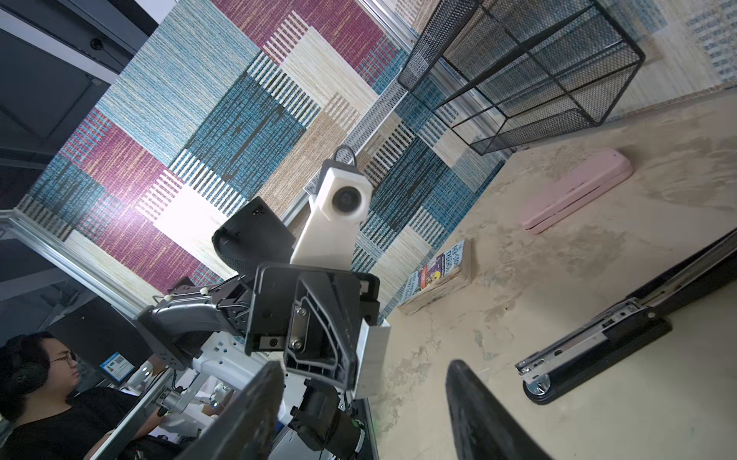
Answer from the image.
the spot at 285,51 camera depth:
716 millimetres
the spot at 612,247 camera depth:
341 millimetres
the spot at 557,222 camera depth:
446 millimetres
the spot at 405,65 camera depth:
586 millimetres
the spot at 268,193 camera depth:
746 millimetres
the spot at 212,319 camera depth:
352 millimetres
